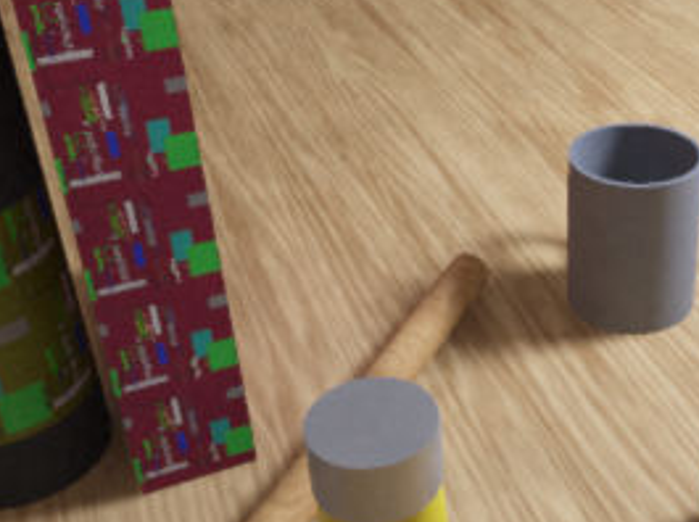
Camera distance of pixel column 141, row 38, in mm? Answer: 451 millimeters
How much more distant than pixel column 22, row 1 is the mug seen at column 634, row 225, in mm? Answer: 158 millimeters
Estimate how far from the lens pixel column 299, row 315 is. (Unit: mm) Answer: 682 millimeters
